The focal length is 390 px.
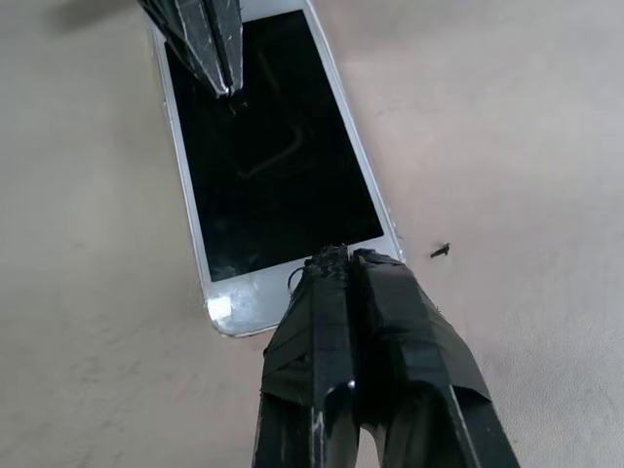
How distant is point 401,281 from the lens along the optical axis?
74 mm

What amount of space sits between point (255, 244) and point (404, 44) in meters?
0.085

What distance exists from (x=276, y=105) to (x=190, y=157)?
31 millimetres

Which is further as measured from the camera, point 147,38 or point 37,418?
point 147,38

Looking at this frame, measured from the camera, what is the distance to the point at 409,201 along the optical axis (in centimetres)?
11.7

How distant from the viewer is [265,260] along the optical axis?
110mm

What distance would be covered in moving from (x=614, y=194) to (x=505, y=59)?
56mm

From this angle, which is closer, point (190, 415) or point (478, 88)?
point (190, 415)

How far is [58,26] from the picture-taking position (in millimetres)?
133

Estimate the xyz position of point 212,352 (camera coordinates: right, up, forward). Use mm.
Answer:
(-26, -33, 106)

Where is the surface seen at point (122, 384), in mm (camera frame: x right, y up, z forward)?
(-51, -42, 105)

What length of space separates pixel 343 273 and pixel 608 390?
0.276 feet

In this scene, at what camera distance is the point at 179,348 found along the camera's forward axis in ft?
0.351

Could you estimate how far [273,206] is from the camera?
11.4cm

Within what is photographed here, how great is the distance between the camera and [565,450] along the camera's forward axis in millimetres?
99

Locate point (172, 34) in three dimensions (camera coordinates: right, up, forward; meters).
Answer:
(-0.037, 0.055, 0.106)

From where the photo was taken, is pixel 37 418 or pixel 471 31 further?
pixel 471 31

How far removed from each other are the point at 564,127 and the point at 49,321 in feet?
0.555

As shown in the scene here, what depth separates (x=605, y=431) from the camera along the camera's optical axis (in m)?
0.100

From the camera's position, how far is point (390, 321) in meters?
0.064

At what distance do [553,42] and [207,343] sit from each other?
151 millimetres
